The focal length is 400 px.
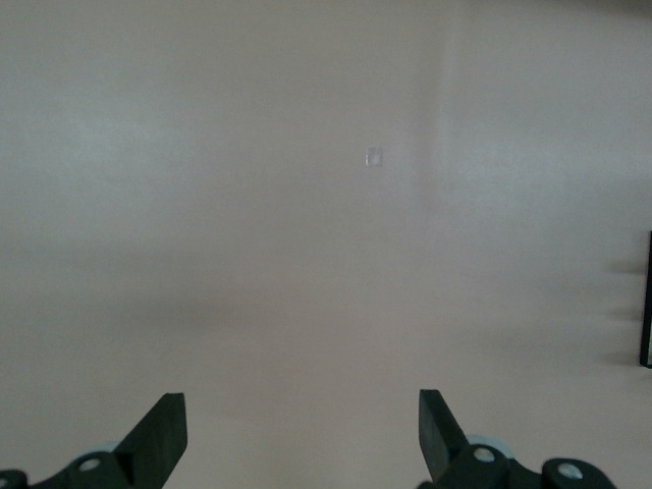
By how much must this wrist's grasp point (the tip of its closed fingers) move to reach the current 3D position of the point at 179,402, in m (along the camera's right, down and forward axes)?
(-0.044, -0.006, -0.022)

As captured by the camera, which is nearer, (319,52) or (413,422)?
(319,52)

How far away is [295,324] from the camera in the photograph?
0.623 meters

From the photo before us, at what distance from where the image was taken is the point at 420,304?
626mm

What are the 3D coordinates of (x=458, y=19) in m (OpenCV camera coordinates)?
(0.192, -0.339, 0.580)

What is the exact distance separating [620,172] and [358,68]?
1.445ft

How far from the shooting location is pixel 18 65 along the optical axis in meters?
0.567

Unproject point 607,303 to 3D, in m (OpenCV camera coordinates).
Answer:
(0.452, 0.088, 0.635)

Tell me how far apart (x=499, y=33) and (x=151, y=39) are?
0.514 metres

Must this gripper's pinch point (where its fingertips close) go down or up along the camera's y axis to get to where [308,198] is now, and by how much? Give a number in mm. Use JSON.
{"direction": "up", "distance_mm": 140}

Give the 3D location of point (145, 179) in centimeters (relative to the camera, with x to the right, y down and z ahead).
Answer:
(-27.7, -10.4, 59.1)

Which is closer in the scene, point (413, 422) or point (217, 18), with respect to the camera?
point (217, 18)

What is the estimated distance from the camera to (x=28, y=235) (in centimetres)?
59.4

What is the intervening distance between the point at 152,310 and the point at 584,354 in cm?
70.0

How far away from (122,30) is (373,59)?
366mm

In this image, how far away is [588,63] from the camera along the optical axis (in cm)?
59.3

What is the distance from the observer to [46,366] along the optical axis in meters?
0.616

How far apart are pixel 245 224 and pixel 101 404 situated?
0.371 meters

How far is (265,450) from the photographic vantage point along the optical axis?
64.3 cm

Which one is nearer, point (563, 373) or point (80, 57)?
point (80, 57)

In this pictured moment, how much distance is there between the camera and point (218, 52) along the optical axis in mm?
574

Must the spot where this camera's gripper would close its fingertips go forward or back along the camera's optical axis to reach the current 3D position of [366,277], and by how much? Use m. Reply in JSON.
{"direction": "forward", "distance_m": 0.454}

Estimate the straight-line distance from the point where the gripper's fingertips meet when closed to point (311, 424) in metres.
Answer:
0.527

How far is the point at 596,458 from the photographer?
0.663 meters

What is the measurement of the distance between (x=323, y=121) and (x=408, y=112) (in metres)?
0.128
